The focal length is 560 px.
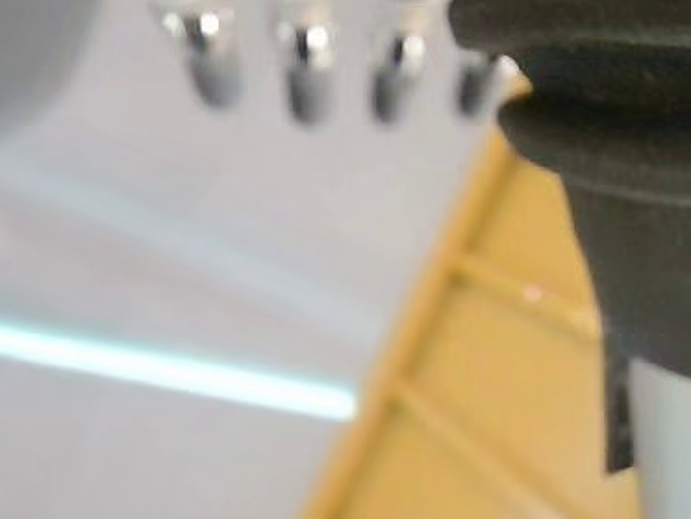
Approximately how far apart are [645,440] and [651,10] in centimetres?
6.4

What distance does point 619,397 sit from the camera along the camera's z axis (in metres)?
0.089

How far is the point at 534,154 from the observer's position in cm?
6.6

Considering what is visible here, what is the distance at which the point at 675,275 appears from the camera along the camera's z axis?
2.61 inches

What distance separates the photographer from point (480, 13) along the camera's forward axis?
0.197 ft

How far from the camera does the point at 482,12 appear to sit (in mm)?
60

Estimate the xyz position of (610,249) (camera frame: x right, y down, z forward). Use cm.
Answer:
(3.3, -0.1, 7.1)

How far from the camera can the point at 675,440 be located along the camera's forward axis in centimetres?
8.0

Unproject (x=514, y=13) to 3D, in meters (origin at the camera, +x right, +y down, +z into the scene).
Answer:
(0.017, -0.024, 0.056)

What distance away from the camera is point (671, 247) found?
65mm

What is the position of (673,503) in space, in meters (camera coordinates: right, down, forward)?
(0.047, 0.035, 0.085)

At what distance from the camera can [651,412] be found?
0.082 meters

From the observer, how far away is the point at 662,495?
8.6 centimetres
